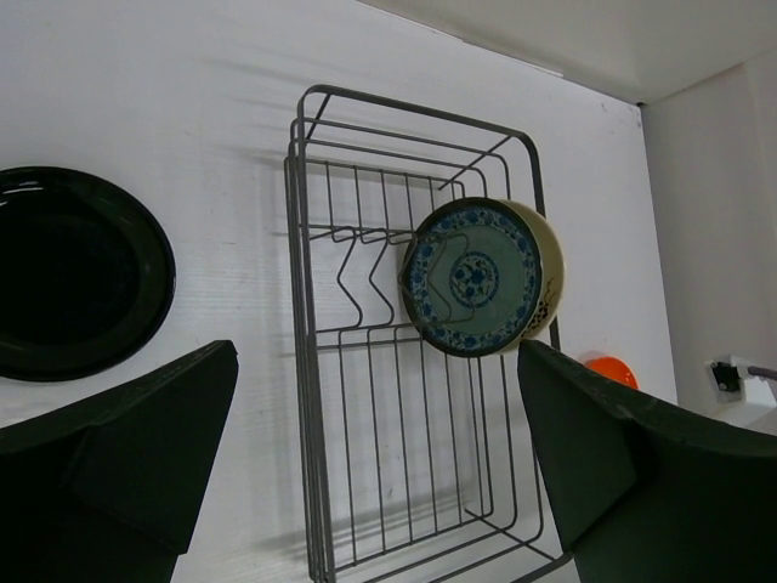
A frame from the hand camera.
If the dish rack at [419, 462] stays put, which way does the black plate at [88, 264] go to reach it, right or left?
right

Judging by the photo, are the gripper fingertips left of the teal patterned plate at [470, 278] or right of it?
left

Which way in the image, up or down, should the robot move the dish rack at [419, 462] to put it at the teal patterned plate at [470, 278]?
up

